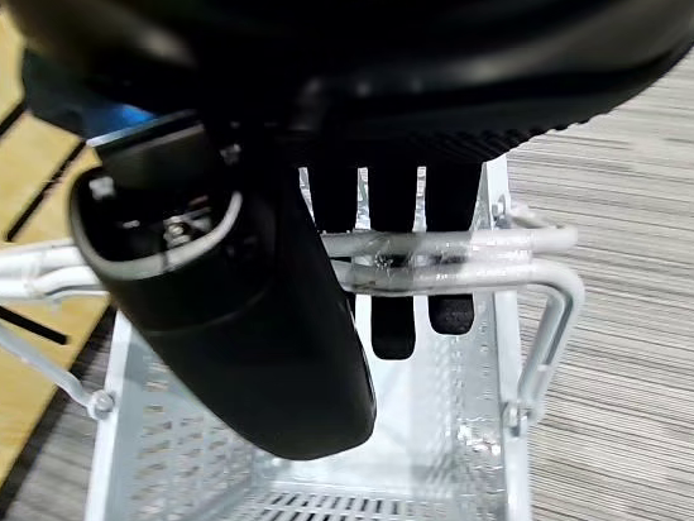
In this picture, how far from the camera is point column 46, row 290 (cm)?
Around 11.2 centimetres
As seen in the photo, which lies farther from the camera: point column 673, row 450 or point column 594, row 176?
Point column 594, row 176
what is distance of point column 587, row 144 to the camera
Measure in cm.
Around 82.9 centimetres
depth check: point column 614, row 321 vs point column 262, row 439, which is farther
Point column 614, row 321
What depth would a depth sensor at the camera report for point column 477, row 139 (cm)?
Around 6.5 centimetres
